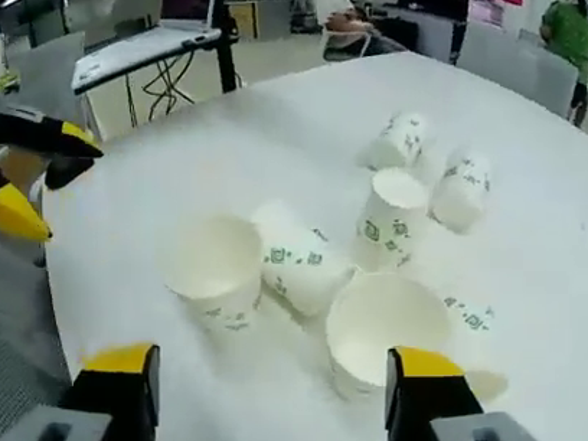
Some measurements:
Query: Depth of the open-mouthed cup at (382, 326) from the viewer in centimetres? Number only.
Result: 15.5
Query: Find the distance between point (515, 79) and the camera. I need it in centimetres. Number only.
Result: 72.8
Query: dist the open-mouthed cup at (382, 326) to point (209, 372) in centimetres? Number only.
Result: 13.9
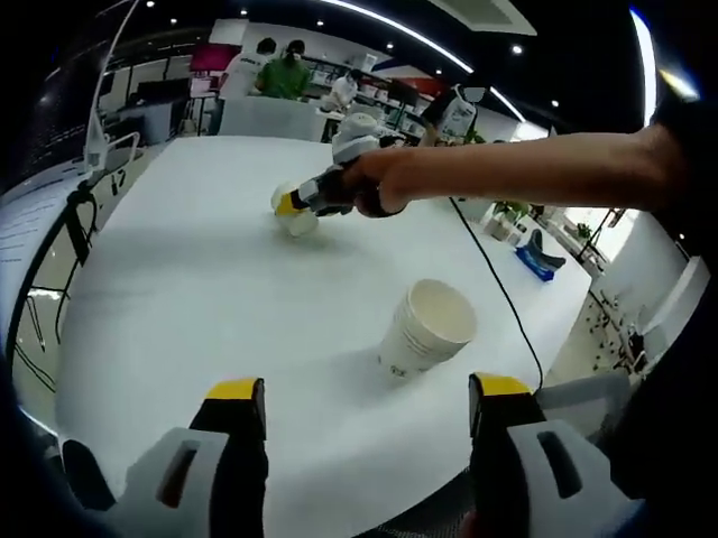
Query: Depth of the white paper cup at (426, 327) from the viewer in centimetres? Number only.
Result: 17.9
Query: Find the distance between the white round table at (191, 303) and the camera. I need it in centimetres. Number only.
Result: 23.8
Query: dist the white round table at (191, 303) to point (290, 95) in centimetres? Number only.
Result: 224.9
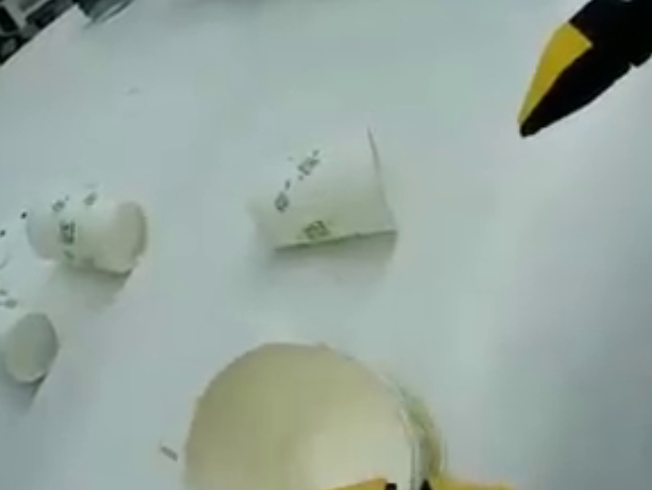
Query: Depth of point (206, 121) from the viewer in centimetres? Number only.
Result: 46.1
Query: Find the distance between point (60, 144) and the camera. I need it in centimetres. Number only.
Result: 51.8
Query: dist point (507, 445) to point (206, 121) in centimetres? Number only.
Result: 39.1
